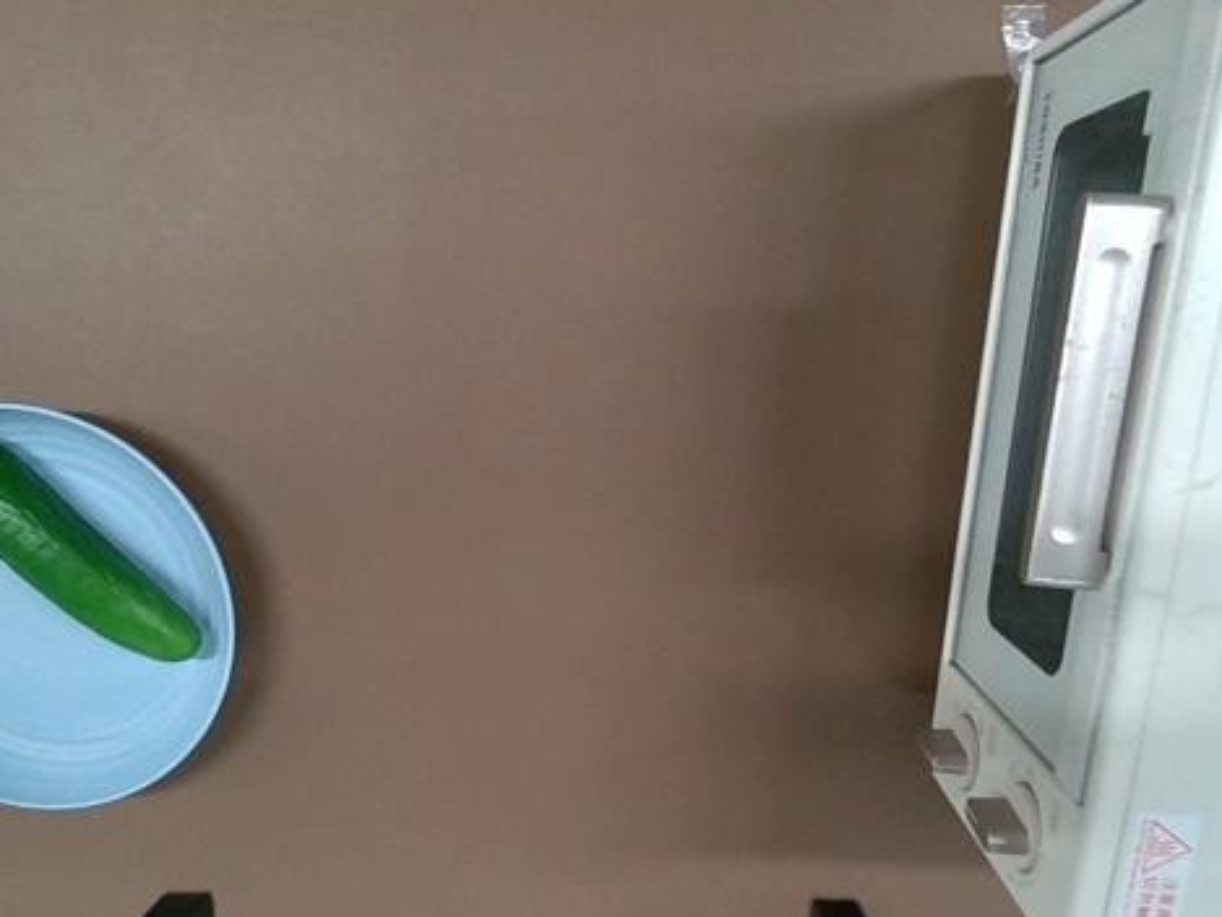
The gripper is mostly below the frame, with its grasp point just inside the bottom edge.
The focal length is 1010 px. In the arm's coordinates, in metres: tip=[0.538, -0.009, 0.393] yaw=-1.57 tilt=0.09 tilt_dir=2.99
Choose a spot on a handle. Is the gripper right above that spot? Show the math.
Handle: at (1119, 233)
Going straight down, the gripper lands at: (590, 494)
Error right in the picture ≈ 0.182 m
Error up in the picture ≈ 0.116 m
Picture right, in the arm's axes = (cos(yaw), sin(yaw)) = (cos(-1.57), sin(-1.57)) = (0.001, -1.000)
Picture up, in the arm's axes = (-sin(yaw), cos(yaw)) = (1.000, 0.001)
Move = error right × picture right + error up × picture up = 0.182 × (0.001, -1.000) + 0.116 × (1.000, 0.001) = (0.116, -0.182) m
Goal = tip + move = (0.538, -0.009) + (0.116, -0.182) = (0.654, -0.191) m
Distance to move = √(0.116² + (-0.182)²) = 0.216 m
Lined up (within 0.02 m)? 0.216 ≥ 0.02, so no
